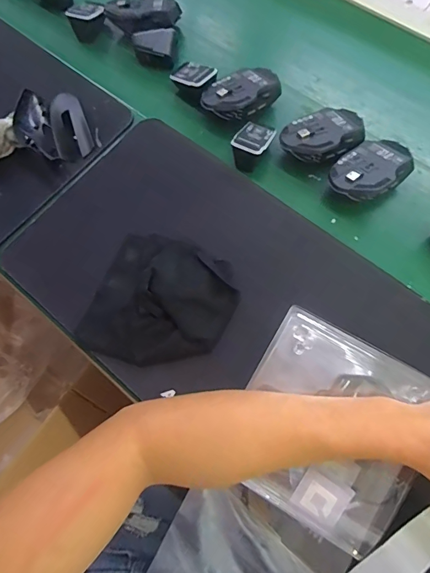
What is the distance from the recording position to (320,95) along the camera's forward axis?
23.38 inches

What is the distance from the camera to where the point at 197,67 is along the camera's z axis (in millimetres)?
579

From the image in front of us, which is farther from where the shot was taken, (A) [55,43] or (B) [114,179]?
(A) [55,43]

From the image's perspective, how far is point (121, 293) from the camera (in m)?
0.492

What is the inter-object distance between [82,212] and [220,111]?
232 millimetres

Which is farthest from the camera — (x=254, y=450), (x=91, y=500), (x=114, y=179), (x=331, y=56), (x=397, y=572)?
(x=331, y=56)

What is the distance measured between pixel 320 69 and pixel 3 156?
484mm

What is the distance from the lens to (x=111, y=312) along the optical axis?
48.7 cm

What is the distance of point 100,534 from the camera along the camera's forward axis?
304mm

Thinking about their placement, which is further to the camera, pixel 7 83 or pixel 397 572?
pixel 7 83

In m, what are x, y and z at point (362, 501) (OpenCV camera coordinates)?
(0.136, 0.198, 0.370)

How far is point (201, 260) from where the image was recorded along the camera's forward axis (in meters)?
0.482

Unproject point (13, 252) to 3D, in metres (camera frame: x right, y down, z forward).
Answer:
(-0.263, -0.045, 0.525)

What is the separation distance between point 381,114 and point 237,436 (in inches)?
19.67

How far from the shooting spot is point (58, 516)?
0.278 m

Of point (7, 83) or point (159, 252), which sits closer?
point (159, 252)

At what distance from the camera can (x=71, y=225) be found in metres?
0.530

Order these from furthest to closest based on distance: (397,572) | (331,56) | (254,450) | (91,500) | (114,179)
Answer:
(331,56)
(114,179)
(397,572)
(254,450)
(91,500)

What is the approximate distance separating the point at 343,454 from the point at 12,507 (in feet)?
0.794

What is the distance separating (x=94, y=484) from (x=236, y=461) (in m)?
0.112

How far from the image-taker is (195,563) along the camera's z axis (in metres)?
0.432

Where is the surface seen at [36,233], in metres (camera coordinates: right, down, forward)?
(-0.237, -0.070, 0.531)

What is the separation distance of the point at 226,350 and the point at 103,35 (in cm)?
55.3
